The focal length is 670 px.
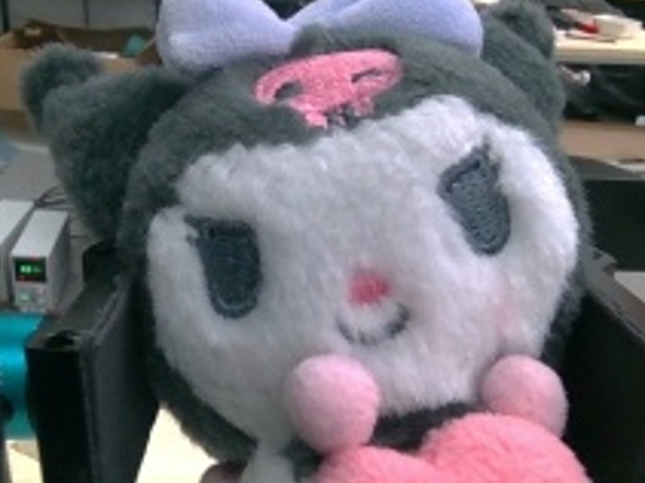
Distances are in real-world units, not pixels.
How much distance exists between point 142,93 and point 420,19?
3.8cm

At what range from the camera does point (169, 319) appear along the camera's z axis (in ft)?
0.251

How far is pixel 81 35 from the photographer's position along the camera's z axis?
2.399 meters

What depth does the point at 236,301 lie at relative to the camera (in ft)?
0.241

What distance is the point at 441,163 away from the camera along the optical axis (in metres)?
0.072

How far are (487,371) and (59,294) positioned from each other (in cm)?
149.4

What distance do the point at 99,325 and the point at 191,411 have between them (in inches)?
0.65

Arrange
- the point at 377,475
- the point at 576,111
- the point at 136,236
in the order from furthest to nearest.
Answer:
the point at 576,111, the point at 136,236, the point at 377,475

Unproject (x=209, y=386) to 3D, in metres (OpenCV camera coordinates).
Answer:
(-0.013, 0.017, 0.076)

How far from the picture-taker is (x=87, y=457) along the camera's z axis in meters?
0.071

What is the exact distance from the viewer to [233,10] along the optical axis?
82 millimetres

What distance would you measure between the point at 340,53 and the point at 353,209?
2.1cm

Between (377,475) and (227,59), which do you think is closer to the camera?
(377,475)

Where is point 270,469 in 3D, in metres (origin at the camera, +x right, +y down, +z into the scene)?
(-0.006, 0.025, 0.071)

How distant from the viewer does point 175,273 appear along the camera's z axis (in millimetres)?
76

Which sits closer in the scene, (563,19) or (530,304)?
(530,304)

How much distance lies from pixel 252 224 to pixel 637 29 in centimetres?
168.3

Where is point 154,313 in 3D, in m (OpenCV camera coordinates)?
(-0.020, 0.009, 0.079)

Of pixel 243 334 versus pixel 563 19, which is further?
pixel 563 19

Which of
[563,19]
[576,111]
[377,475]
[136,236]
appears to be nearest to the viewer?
[377,475]

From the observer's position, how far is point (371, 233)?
0.071m

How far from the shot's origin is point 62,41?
2370 millimetres

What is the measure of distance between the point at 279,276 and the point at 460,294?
0.064ft
